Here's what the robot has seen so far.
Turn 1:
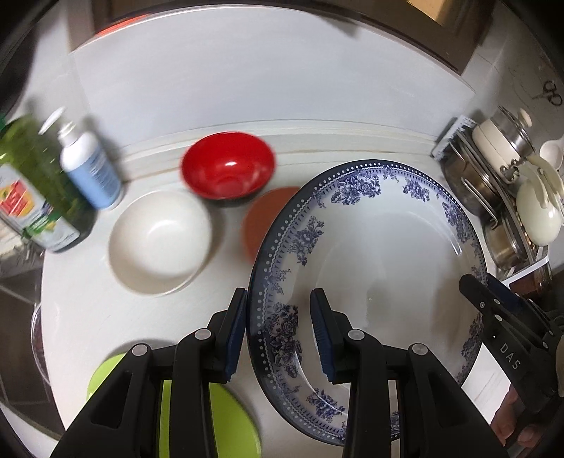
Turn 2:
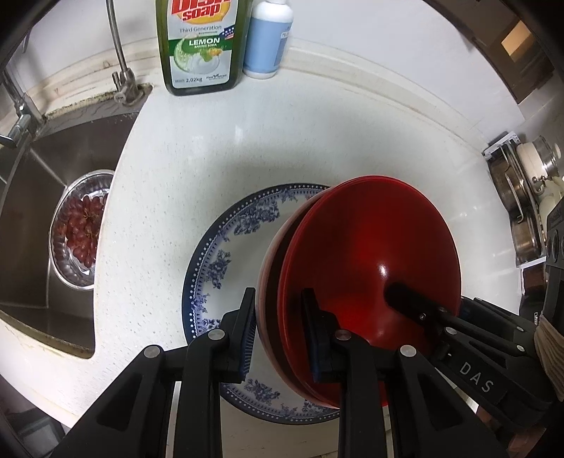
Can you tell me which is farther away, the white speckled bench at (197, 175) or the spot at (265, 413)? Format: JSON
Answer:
{"value": "white speckled bench at (197, 175)"}
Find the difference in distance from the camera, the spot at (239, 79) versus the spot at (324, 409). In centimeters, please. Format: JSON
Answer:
{"value_cm": 11.8}
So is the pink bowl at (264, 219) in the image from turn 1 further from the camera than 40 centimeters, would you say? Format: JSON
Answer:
{"value": false}
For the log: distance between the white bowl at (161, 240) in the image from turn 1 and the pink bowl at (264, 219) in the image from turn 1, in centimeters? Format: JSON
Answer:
{"value_cm": 13.8}
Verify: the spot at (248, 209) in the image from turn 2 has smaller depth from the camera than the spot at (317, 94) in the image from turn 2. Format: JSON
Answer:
{"value": true}
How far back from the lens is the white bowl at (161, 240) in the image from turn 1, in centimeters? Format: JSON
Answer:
{"value_cm": 25.1}
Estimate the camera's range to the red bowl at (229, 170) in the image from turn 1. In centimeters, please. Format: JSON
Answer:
{"value_cm": 29.5}
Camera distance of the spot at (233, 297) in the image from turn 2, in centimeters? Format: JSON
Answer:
{"value_cm": 16.1}
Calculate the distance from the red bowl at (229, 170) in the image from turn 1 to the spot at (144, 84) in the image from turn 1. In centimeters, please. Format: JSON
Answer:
{"value_cm": 17.7}
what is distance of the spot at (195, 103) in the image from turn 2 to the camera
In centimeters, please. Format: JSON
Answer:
{"value_cm": 23.1}
